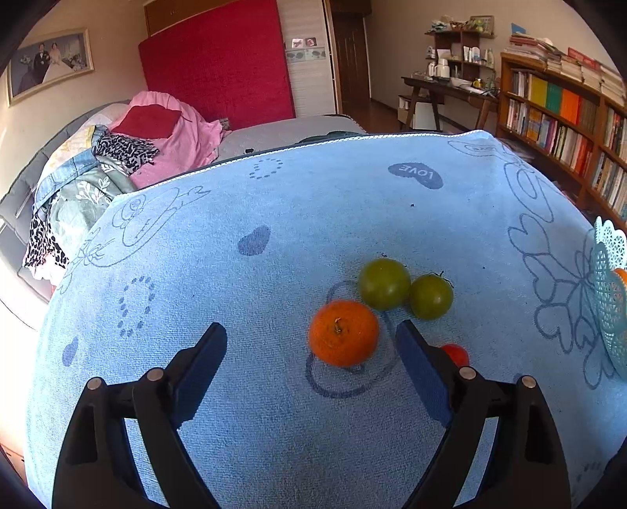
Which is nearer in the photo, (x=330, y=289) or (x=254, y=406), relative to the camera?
(x=254, y=406)

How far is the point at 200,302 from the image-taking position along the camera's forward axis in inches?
6.88

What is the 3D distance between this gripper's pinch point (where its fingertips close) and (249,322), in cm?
5.3

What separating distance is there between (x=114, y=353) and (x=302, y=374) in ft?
0.53

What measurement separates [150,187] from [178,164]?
88.4cm

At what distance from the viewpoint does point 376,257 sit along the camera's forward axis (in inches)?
7.46

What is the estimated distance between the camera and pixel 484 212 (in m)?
0.21

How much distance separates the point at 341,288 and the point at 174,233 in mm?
194

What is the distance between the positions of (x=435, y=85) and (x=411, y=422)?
223.0 cm

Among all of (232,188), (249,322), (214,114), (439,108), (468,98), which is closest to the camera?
(249,322)

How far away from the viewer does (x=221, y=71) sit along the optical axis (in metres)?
2.03

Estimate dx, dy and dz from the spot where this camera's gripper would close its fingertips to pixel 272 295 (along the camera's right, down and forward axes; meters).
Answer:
(-0.028, -0.007, 0.045)

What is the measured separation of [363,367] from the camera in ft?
0.43

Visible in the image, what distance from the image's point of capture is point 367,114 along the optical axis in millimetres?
3306

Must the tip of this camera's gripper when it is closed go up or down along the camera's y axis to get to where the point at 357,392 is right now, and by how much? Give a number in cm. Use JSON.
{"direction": "down", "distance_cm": 4.2}

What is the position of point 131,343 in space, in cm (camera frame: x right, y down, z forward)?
(-14.8, 7.0, 14.9)

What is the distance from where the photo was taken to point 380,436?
3.97 inches

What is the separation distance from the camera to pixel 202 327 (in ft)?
0.52

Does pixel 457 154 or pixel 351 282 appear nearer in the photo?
pixel 351 282

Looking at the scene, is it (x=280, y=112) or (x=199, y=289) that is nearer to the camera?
(x=199, y=289)

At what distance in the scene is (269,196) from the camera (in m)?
0.27

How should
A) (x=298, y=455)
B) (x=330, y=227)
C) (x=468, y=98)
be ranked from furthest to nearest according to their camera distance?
(x=468, y=98), (x=330, y=227), (x=298, y=455)

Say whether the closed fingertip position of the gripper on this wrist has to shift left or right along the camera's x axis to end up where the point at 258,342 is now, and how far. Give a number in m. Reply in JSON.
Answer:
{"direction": "left", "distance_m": 0.035}

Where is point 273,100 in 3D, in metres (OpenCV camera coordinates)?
(-0.438, -1.853, 2.375)

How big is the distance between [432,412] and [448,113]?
2924 millimetres

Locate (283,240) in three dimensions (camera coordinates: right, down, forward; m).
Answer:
(-0.024, -0.016, 0.214)

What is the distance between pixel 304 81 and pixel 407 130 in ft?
4.75
